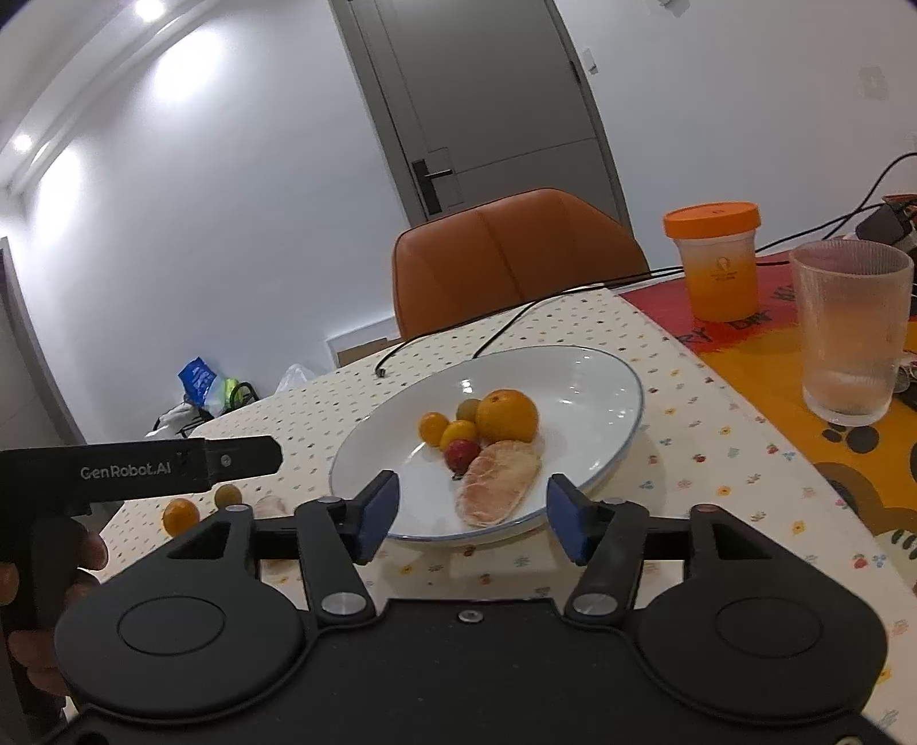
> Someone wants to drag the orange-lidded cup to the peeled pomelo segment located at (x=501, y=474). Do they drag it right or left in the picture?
left
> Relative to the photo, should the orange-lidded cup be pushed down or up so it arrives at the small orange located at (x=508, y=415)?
down
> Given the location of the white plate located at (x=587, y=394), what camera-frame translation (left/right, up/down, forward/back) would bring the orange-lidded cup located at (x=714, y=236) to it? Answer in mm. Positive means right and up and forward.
-137, -138, -33
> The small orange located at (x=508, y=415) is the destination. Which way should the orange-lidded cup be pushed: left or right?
left
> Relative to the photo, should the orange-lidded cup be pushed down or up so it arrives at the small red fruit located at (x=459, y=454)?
down
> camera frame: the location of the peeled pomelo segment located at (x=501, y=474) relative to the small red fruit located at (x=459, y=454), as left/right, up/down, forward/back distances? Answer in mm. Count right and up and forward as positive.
+24, -7, -28
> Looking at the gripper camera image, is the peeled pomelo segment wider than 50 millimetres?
No.
